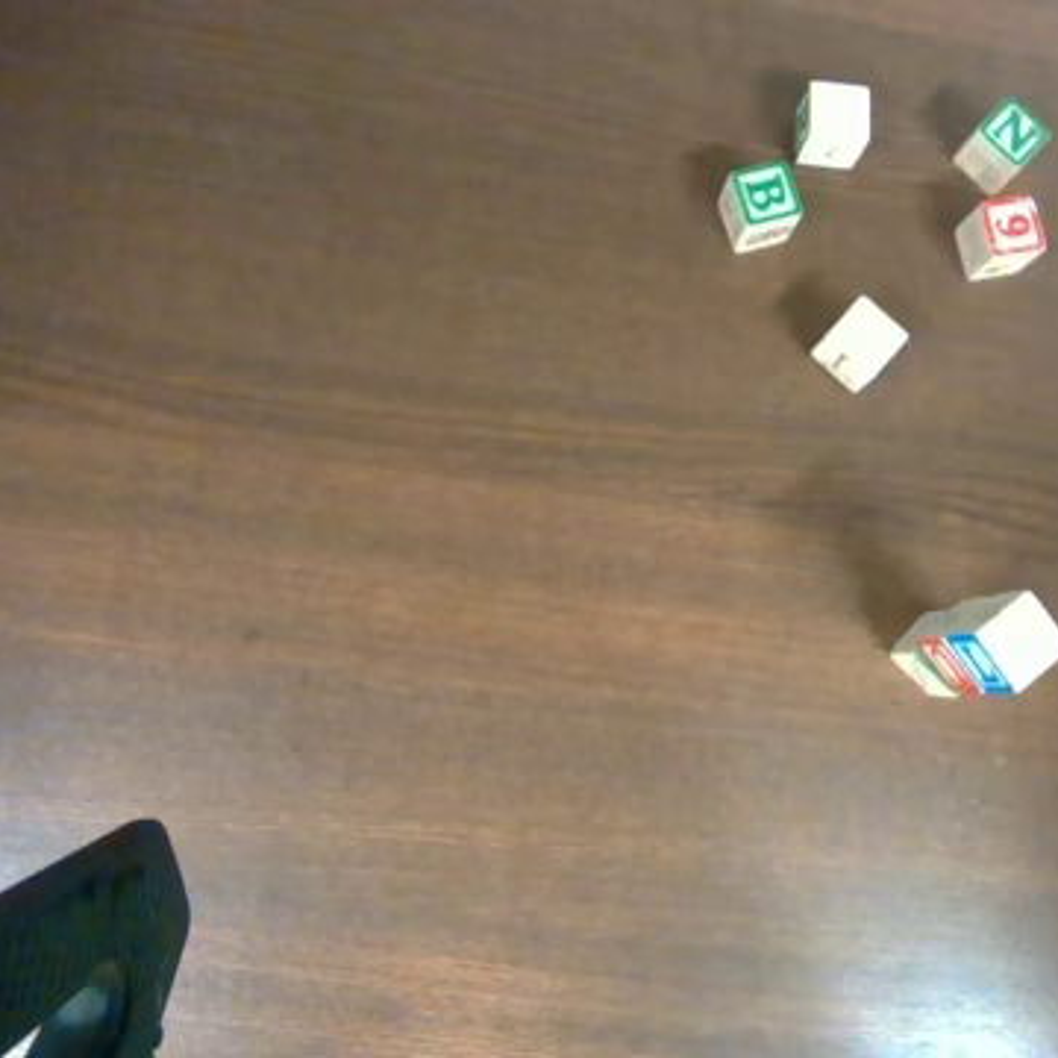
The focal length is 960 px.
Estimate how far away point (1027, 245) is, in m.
0.478
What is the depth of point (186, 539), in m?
0.434
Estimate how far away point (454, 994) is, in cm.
42.3
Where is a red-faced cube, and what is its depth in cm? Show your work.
Position in the image: (997, 236)
Edges: (991, 202), (1011, 273)
Apparent size = √((1011 - 991)² + (273 - 202)²) = 74 px
Real size ≈ 3.7 cm
Depth = focal length · real size / apparent size = 960 · 3.7 / 74 = 48.0 cm
